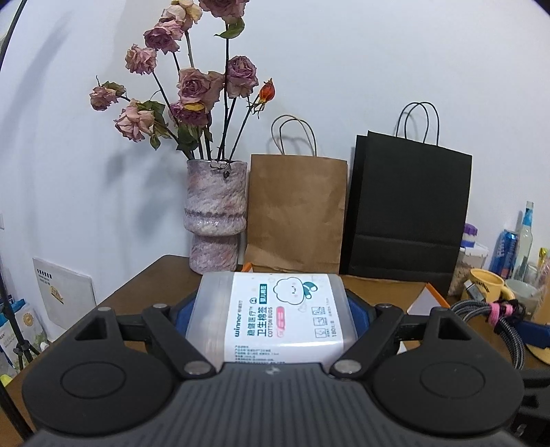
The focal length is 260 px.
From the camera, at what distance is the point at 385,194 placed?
0.456m

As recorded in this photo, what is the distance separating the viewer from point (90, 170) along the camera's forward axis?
62.6 cm

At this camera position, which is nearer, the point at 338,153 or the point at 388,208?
the point at 388,208

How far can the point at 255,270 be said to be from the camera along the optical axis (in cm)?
44.3

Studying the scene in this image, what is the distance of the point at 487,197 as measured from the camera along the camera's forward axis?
1.725 ft

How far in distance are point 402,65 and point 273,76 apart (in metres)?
0.322

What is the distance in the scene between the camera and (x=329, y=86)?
51.5 centimetres

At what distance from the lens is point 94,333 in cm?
7.2

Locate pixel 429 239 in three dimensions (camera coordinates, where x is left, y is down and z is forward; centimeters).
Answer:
(-32.2, 2.1, 45.9)

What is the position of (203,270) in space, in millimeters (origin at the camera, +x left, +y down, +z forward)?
(149, 87, 526)

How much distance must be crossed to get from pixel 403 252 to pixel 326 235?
167 mm

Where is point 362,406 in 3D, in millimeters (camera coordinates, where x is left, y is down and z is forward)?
(-19, 39, 44)

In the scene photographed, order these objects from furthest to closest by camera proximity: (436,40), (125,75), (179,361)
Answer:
(125,75) > (436,40) > (179,361)

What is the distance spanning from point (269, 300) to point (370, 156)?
0.425 meters

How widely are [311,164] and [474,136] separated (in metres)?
0.470

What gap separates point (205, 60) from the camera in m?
0.523

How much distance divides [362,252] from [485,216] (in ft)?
1.426

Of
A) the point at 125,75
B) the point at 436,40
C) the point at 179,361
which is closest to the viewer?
the point at 179,361

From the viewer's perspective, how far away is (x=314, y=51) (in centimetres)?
49.5

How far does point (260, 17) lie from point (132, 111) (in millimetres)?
412

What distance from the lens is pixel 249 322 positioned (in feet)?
0.300

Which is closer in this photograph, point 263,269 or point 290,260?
point 263,269

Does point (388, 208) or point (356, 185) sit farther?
point (356, 185)
